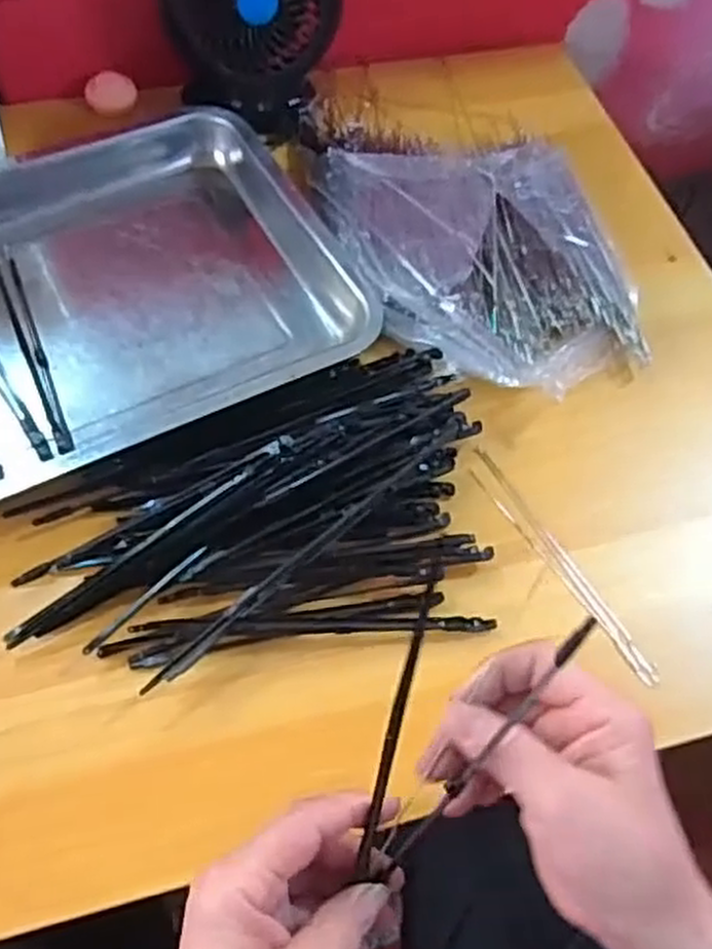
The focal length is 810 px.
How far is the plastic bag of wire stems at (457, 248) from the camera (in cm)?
58.2
